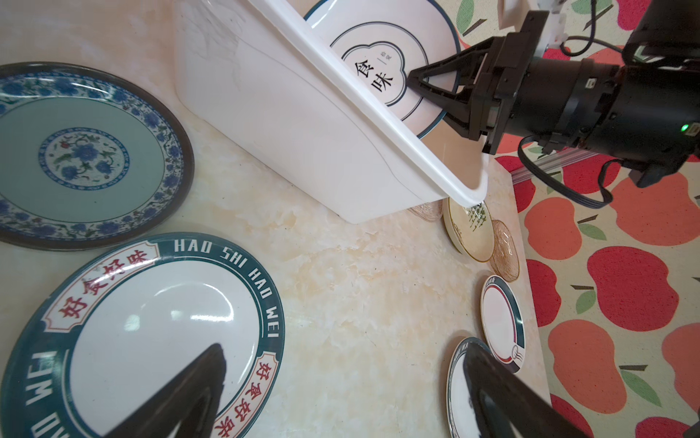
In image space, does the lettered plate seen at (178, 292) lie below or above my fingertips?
Above.
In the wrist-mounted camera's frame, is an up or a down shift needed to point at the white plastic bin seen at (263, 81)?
Up.
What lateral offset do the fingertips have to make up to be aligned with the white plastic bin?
2.5in left.
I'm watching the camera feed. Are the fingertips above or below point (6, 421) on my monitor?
Above.
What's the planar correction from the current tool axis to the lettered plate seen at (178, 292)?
5.8in left; 2.8in down.
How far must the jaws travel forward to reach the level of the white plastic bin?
6.4in.
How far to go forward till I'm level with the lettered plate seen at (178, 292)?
4.3in.
